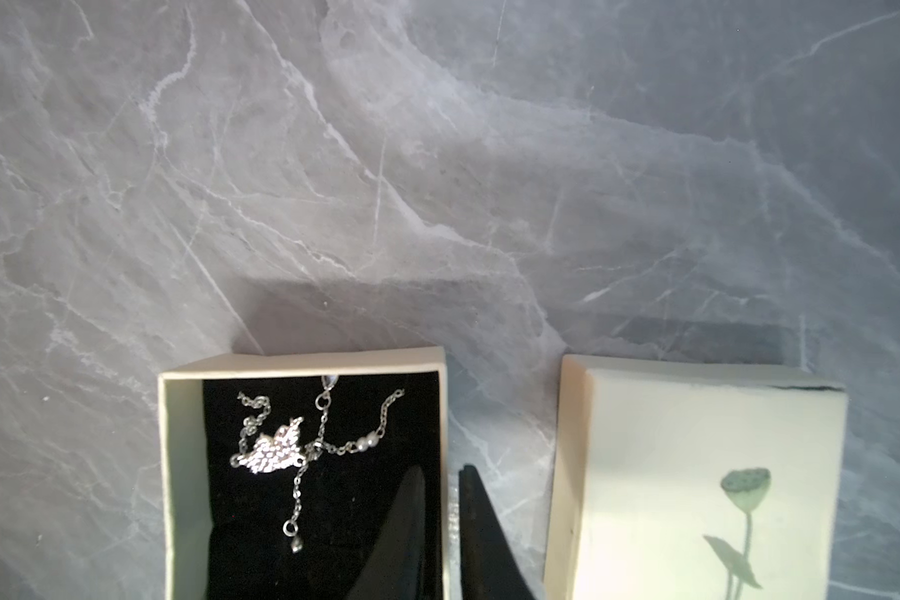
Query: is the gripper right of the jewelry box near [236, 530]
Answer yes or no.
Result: Yes.
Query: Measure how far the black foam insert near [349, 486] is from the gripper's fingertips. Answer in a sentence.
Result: Measured from the fingertips, the black foam insert near [349, 486] is 34 millimetres away.
